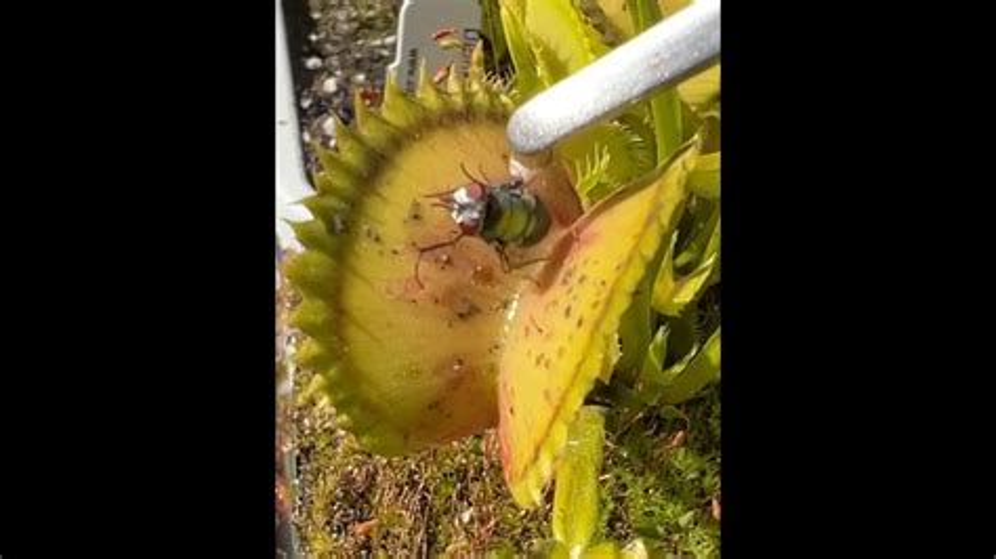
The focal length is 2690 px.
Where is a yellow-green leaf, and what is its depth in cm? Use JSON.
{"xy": [578, 322], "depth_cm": 20.9}
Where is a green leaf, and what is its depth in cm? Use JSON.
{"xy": [578, 480], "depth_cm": 22.4}
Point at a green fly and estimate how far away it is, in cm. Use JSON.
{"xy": [492, 215], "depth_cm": 21.8}
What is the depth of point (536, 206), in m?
0.22
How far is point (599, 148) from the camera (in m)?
0.22
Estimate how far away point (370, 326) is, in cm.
22.5
